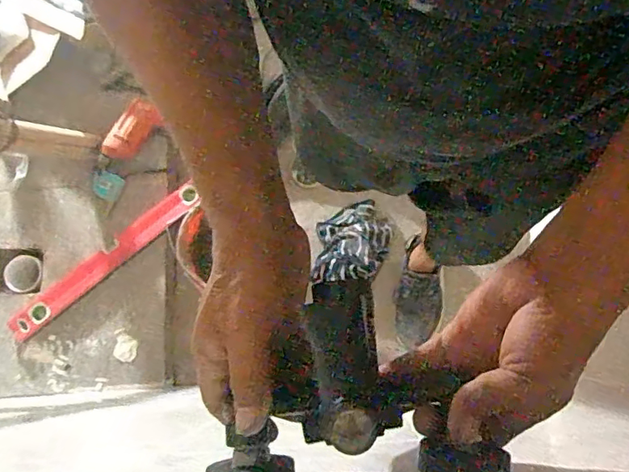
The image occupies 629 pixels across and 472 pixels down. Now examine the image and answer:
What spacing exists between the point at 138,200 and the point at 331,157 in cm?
101.3

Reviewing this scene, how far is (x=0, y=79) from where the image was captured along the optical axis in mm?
1336

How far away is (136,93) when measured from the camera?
1361mm

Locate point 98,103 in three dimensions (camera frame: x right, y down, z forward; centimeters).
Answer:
(-52.4, -32.4, 131.5)

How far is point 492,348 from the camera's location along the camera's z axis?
32.7 cm

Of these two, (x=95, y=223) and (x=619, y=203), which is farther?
(x=95, y=223)

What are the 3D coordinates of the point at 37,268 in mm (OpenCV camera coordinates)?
(-673, 81, 1320)

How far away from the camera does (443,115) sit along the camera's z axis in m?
0.386

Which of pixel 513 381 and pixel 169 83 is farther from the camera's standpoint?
pixel 169 83

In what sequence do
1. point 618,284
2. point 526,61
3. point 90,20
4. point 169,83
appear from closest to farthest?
point 618,284 → point 526,61 → point 169,83 → point 90,20

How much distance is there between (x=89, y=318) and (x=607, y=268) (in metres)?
1.221

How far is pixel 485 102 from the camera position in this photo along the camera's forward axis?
0.368m

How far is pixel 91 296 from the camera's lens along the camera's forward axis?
4.233 feet

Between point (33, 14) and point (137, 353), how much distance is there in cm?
90.3

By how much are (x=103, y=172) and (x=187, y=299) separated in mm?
371

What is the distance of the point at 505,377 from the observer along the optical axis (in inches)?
12.61

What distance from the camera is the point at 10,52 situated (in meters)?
1.353

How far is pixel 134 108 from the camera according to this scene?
1340mm

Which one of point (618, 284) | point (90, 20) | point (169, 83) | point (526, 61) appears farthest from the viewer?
point (90, 20)

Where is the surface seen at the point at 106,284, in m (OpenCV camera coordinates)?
(-0.500, 0.118, 1.300)

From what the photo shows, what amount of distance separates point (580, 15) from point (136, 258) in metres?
1.172

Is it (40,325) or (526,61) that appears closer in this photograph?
(526,61)

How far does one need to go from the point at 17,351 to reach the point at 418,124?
49.85 inches
